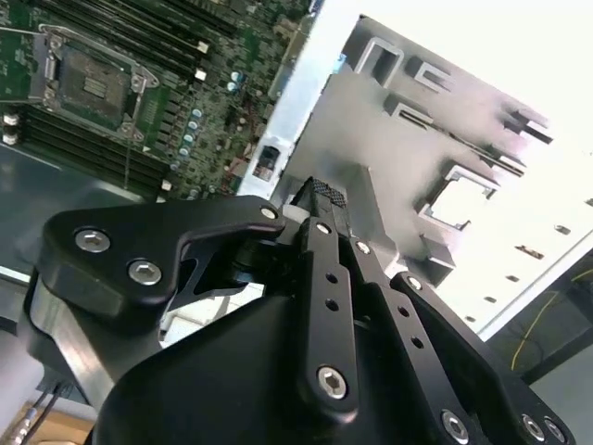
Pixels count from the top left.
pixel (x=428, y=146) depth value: 35.6 centimeters
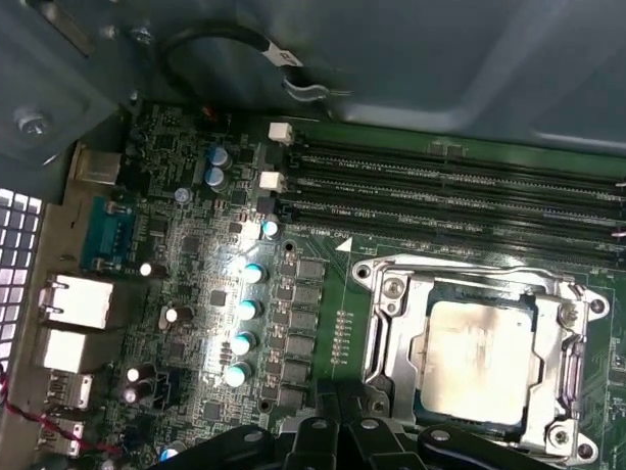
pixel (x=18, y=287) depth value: 13.7 centimeters
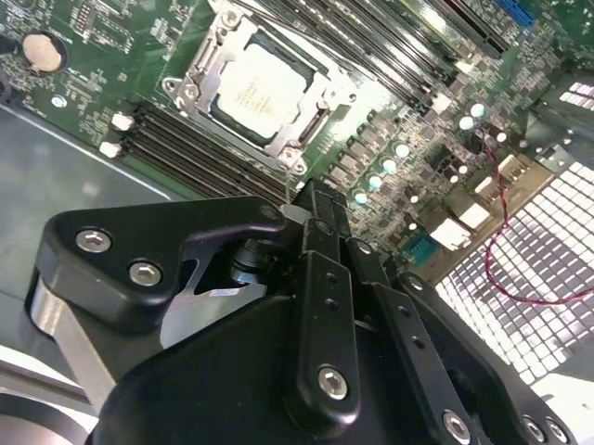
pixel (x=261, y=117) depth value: 22.3 centimeters
